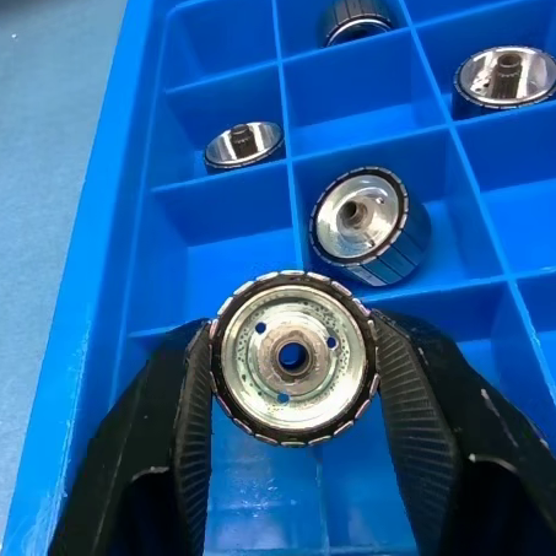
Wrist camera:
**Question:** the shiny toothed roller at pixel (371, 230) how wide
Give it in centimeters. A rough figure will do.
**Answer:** 4 cm

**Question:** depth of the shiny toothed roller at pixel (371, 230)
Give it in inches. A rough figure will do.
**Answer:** 6 in

